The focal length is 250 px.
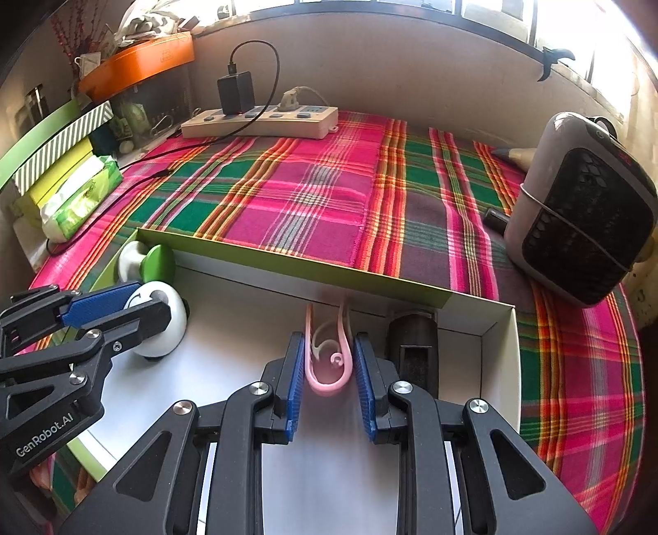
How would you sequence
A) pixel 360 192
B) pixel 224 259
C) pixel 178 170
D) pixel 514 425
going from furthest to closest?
pixel 178 170 > pixel 360 192 > pixel 224 259 > pixel 514 425

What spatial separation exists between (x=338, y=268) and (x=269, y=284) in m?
0.046

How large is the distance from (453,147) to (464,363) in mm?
307

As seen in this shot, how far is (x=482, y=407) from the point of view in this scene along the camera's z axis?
0.062m

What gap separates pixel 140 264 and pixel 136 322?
5.3 cm

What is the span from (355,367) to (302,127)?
0.940 ft

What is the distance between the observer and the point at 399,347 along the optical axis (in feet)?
0.359

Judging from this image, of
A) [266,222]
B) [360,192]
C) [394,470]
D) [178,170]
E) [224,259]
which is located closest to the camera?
[394,470]

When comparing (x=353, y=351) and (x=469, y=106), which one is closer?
(x=353, y=351)

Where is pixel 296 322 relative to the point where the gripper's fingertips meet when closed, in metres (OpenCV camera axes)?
(-0.018, -0.011, 0.007)

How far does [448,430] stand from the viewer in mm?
63

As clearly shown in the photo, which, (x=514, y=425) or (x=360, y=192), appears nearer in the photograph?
(x=514, y=425)

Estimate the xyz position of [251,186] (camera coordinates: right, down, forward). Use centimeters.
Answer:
(-7.0, -8.3, 21.8)

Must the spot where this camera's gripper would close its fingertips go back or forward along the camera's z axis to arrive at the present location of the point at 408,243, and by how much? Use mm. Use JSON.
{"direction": "forward", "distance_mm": 46}

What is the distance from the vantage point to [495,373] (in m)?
0.101

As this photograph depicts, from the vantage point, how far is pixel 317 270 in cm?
12.2

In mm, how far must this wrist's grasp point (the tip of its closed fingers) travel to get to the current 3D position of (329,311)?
19

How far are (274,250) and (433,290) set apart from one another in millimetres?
106

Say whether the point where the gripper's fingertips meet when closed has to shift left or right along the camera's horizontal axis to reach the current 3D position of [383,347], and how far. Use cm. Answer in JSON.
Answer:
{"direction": "right", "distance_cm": 2.8}

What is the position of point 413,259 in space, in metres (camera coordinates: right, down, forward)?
(0.059, -0.011, 0.166)

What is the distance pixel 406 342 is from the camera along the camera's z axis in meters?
0.109

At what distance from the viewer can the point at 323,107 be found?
30.3 centimetres

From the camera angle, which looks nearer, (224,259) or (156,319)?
(156,319)

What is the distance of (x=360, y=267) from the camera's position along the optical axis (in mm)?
160

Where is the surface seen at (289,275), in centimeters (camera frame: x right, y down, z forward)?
(-1.9, 0.0, 13.0)

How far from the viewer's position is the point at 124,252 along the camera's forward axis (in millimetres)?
128

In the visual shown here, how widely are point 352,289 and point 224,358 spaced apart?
0.078 m
